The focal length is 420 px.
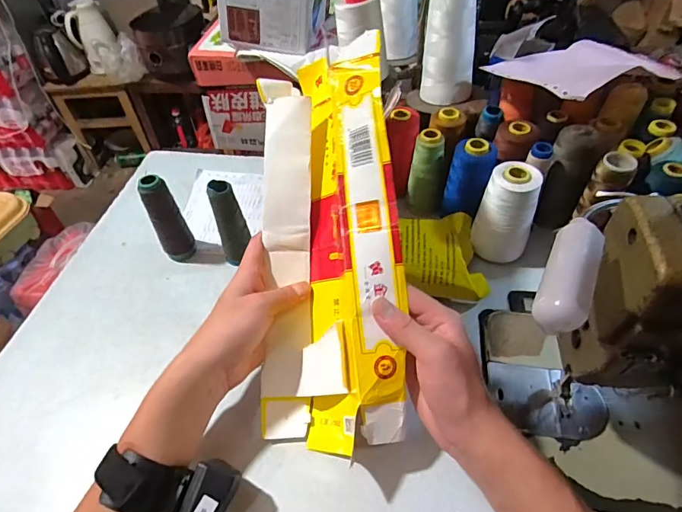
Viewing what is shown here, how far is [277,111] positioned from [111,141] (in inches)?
79.54

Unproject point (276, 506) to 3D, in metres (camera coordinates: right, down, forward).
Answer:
(-0.052, 0.201, 0.339)

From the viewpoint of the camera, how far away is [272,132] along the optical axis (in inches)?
15.69

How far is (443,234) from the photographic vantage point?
0.467 metres

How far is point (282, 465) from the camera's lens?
35.9 cm

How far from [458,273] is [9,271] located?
1368 millimetres

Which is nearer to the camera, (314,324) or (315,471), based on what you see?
(315,471)

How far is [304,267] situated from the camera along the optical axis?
40.6 cm

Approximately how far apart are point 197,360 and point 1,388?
248 millimetres

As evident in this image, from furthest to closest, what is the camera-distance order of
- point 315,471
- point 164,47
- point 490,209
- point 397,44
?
point 164,47, point 397,44, point 490,209, point 315,471

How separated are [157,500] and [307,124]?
32.7cm

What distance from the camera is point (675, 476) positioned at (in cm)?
34.2

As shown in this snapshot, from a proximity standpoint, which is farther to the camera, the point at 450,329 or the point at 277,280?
the point at 277,280

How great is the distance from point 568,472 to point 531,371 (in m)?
0.087

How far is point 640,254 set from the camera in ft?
0.749

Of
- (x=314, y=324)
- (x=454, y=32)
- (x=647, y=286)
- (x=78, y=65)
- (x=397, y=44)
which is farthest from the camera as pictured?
(x=78, y=65)

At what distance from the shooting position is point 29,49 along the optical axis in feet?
5.603

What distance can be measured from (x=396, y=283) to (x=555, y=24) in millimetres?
564

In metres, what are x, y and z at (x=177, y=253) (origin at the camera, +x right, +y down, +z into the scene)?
(-0.197, -0.003, 0.508)

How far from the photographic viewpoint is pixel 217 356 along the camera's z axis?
330 millimetres

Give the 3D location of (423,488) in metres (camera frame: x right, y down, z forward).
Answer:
(0.067, 0.189, 0.346)

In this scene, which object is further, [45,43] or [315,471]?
[45,43]

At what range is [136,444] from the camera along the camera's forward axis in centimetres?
30.0
